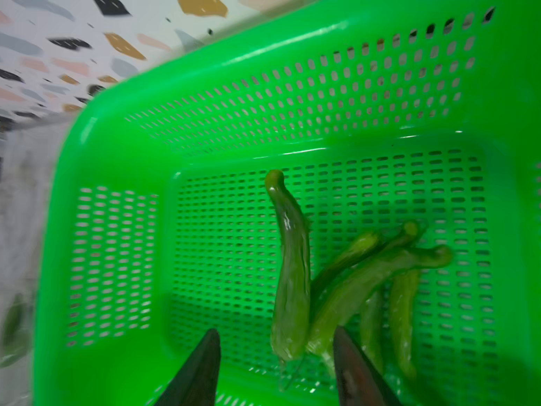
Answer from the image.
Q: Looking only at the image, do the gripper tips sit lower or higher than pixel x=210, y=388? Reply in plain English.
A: The gripper tips are higher in the image.
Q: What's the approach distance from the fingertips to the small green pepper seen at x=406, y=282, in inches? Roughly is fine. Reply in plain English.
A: Looking down the gripper's axis, the fingertips are behind the small green pepper seen at x=406, y=282 by 2 inches.
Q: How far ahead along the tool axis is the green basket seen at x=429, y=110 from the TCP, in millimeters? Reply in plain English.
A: Depth-wise, along the approach, the green basket seen at x=429, y=110 lies in front of the fingers by 106 millimeters.
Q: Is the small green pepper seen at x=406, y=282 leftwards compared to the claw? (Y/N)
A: N
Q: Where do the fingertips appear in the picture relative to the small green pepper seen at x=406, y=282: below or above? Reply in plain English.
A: The fingertips appear below the small green pepper seen at x=406, y=282 in the picture.
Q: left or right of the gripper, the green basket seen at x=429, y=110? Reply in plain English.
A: In this image, the green basket seen at x=429, y=110 sits on the gripper's right.
